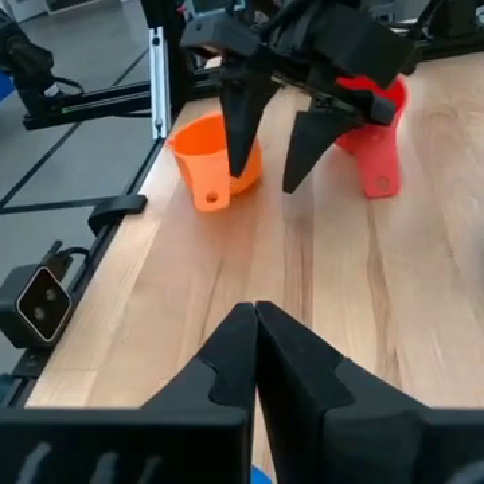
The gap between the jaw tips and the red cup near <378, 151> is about 295 mm.
